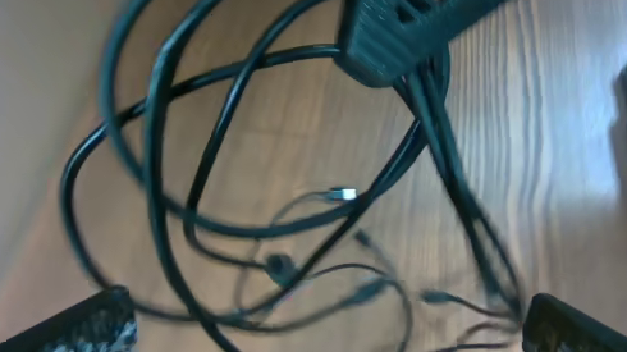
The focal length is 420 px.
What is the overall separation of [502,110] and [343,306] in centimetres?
28.3

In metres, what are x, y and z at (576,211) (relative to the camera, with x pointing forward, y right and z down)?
(0.399, 0.262, 0.036)

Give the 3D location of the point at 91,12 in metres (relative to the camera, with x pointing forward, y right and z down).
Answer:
(0.679, -0.360, -0.266)

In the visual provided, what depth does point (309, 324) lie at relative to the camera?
423 millimetres

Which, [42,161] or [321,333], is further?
[42,161]

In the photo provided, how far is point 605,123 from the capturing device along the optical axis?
1.403ft

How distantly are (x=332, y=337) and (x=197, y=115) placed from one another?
1.147 ft

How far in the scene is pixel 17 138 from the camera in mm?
580

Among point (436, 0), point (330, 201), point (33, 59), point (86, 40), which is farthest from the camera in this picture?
point (86, 40)

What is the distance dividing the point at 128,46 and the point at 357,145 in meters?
0.449

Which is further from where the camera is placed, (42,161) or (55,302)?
(42,161)

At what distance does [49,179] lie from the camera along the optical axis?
61.1 centimetres

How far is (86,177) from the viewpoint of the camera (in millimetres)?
593

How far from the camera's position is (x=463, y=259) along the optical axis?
409mm

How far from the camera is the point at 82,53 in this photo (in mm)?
668

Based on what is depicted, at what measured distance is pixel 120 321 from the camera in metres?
0.093

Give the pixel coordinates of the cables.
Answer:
(456,188)

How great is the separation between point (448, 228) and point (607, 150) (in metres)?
0.186
